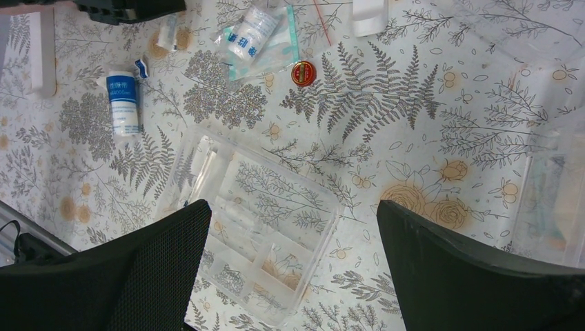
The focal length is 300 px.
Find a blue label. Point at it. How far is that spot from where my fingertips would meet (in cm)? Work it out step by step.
Where the fingertips would meet: pixel (293, 205), depth ≈ 14.9 cm
Blue label: pixel (121, 84), depth ≈ 38.3 cm
Forward = object depth − fingertip depth = 38.3 − 14.9 = 23.4 cm
Right of the fingertips ≈ -22.5 cm
Down from the fingertips ≈ -12.8 cm
Straight-line distance = √(forward² + right² + down²) = √(23.4² + (-22.5)² + (-12.8)²) = 34.9 cm
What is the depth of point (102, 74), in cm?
44.4
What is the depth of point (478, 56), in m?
0.257
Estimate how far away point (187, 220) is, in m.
0.121
